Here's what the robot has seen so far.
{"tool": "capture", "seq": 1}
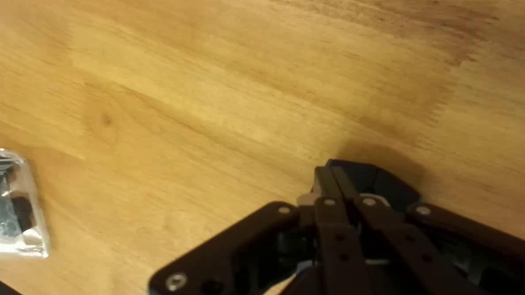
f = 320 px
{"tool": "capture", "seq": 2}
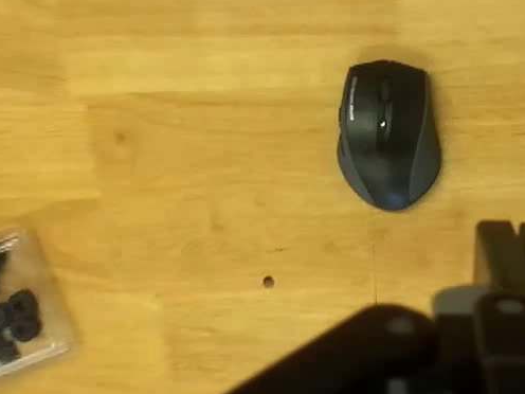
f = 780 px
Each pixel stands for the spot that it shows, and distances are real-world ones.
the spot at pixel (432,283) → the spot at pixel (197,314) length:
7.2 inches.
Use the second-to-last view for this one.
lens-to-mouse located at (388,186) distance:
6.8 inches.
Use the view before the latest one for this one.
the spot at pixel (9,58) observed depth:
10.6 inches.
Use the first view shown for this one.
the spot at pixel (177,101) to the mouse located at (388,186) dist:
5.7 inches.
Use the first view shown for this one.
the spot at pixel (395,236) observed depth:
3.8 inches.
